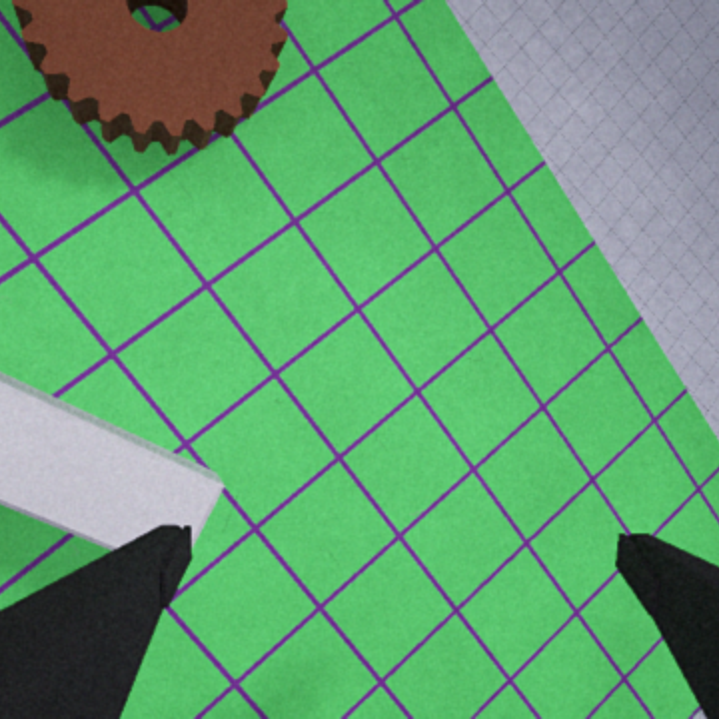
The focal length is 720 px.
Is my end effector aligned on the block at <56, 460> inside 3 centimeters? No.
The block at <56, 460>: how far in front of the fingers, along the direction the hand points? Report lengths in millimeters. Something like 6 millimeters.
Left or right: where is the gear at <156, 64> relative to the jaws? Left!
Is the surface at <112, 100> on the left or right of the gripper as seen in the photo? That's left.
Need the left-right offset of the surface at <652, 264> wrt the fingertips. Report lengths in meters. For the surface at <652, 264>: 0.084 meters to the right.
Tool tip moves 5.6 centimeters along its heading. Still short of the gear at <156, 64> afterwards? No.
